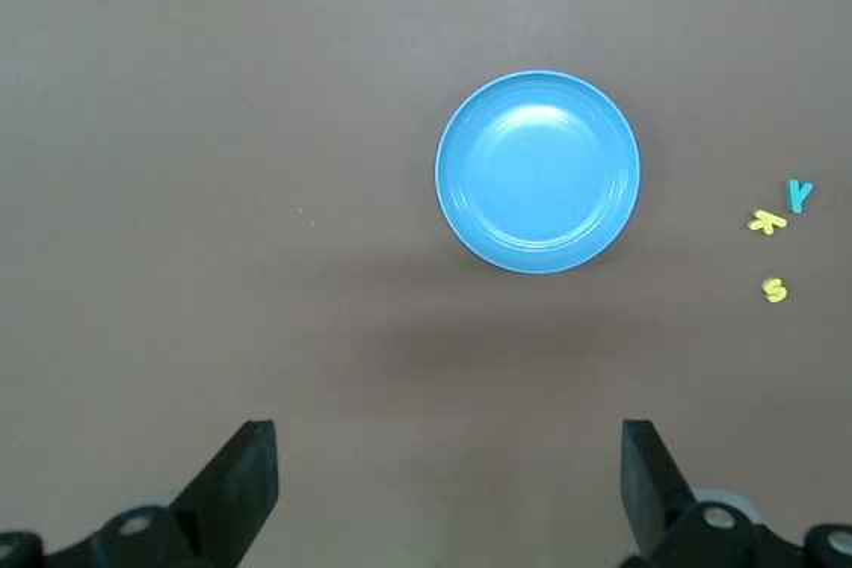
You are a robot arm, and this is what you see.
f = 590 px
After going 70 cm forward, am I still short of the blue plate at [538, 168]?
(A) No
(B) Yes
(A)
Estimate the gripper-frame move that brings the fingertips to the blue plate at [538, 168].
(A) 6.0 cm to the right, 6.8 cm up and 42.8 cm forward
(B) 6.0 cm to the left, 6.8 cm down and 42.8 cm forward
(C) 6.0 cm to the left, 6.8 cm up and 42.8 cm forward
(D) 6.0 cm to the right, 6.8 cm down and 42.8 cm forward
(A)
